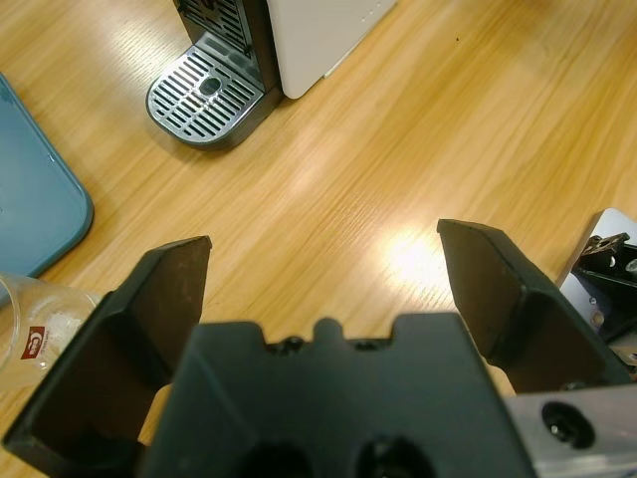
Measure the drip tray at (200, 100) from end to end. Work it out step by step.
Real size ~ 7.4 cm
Opposite edges: (177, 136), (225, 66)
Size in the image = sqrt((225 - 177)**2 + (136 - 66)**2) = 85 px
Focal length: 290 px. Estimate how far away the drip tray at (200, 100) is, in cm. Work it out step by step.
Distance = focal length * real size / size in the image = 290 * 7.4 / 85 = 25.2 cm
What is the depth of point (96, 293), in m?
0.232
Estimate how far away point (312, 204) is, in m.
0.252
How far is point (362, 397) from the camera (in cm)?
4.6
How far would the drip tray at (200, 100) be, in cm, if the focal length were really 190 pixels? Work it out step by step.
Distance = focal length * real size / size in the image = 190 * 7.4 / 85 = 16.5 cm
